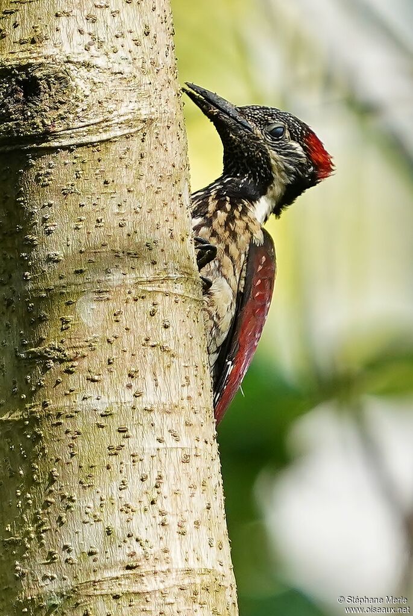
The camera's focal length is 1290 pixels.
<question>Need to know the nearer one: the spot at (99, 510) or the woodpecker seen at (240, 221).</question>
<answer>The spot at (99, 510)</answer>
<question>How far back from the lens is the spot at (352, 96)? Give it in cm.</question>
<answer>55.9 centimeters</answer>
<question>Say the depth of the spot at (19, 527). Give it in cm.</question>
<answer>34.4 centimeters</answer>
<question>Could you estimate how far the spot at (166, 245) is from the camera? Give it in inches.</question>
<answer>14.5 inches</answer>
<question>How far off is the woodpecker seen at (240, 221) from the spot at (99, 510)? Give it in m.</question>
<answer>0.260 meters</answer>
